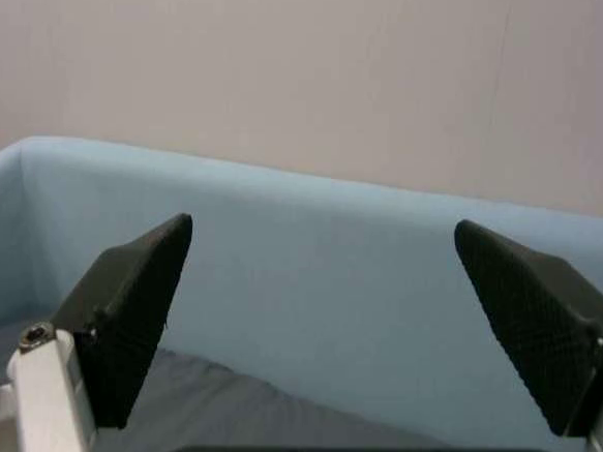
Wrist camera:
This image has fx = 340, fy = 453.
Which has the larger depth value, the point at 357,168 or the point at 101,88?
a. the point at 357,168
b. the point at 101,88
b
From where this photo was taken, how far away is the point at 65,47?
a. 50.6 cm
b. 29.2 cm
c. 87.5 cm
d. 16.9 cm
c
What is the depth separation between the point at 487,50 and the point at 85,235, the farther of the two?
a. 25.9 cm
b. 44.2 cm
a
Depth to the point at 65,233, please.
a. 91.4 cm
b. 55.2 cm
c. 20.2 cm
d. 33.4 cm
a
